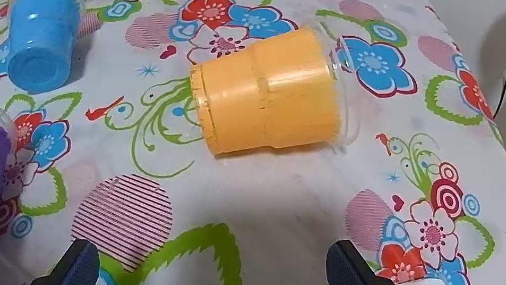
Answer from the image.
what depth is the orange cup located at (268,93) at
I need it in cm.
Close to 15.5 cm.
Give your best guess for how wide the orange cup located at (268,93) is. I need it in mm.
Somewhere near 71 mm.
